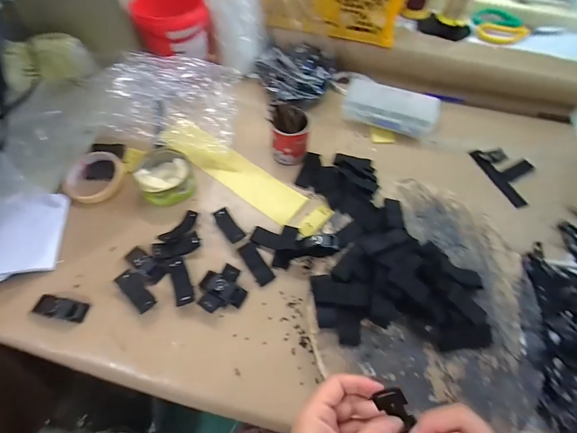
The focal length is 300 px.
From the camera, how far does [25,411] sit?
19.22 inches

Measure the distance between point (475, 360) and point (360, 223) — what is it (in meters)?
0.213

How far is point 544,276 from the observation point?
42.1 cm

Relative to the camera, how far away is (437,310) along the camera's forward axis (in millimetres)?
361

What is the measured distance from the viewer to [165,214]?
1.544ft

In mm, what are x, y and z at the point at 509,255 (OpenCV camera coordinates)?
(317, 56, 437)

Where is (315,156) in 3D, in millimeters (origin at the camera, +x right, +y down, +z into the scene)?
(47, -105, 534)

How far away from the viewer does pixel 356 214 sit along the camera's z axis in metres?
0.450

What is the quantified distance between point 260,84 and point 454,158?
15.29 inches

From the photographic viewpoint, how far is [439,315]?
36.0 cm

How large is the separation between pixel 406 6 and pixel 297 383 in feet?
2.740

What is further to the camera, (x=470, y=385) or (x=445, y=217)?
(x=445, y=217)

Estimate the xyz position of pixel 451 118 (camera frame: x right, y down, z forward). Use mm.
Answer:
(433, -260, 809)

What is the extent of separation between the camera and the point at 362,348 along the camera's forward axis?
35.9 centimetres

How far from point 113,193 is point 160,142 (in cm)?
11.9

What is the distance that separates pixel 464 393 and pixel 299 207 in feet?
1.014

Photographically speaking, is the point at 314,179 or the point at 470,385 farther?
the point at 314,179

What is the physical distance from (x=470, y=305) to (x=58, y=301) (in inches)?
20.13

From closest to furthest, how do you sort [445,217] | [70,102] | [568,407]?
[568,407] < [445,217] < [70,102]

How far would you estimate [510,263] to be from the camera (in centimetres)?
42.5

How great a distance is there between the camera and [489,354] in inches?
14.12

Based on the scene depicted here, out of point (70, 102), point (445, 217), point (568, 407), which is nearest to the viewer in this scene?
point (568, 407)

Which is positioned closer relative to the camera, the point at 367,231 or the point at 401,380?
the point at 401,380
